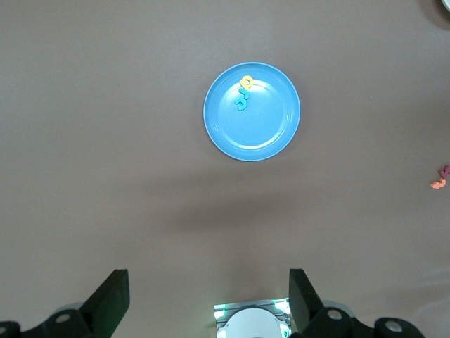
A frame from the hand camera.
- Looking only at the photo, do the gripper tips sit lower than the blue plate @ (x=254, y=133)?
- Yes.
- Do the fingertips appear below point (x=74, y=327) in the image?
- No.
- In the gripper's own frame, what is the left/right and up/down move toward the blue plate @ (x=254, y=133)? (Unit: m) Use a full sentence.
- The in-plane displacement from the gripper axis to the blue plate @ (x=254, y=133) amounts to 0.067 m to the right and 0.107 m up.
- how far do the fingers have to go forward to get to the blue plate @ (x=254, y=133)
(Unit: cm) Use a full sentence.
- The fingertips would draw level with the blue plate @ (x=254, y=133) after a forward move of 42.6 cm.
